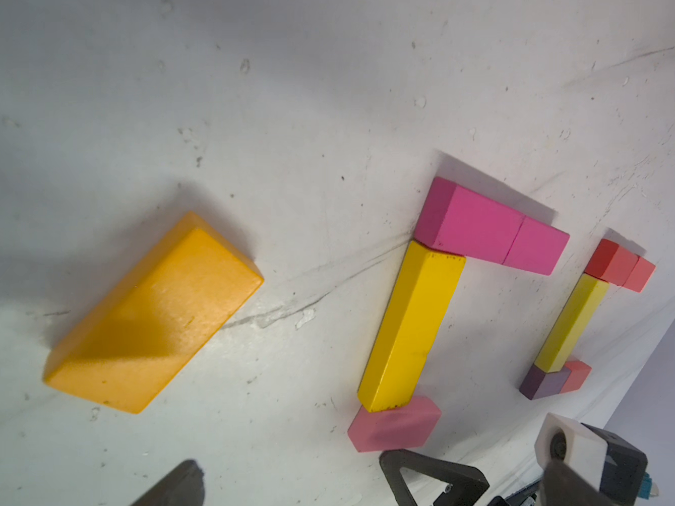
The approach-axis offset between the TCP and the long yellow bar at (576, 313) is 18.7 centimeters.
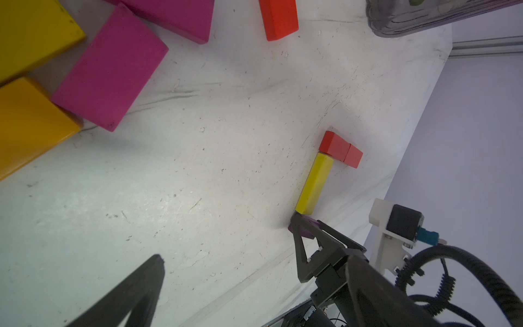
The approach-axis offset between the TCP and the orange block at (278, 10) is 12.4 centimeters.
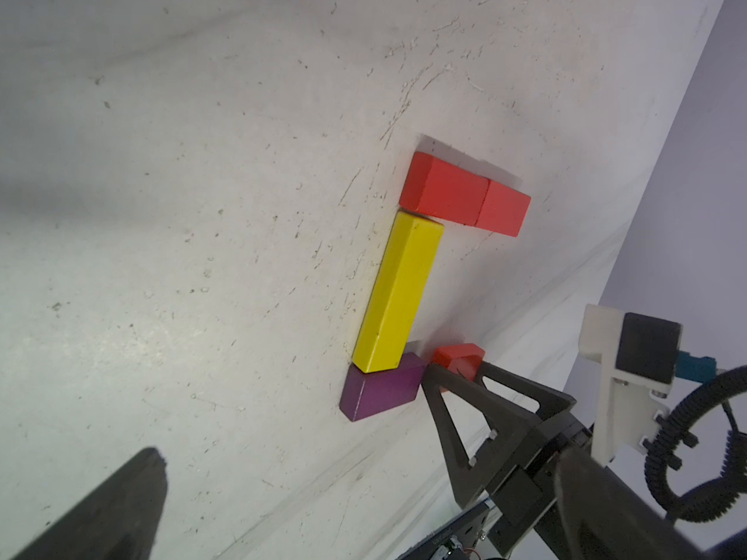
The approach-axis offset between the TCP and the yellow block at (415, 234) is 13.3 centimeters.
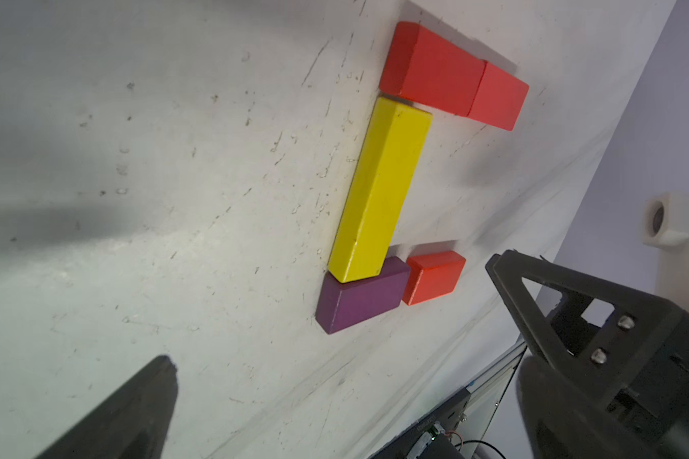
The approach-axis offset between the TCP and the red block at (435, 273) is 12.4 centimeters.
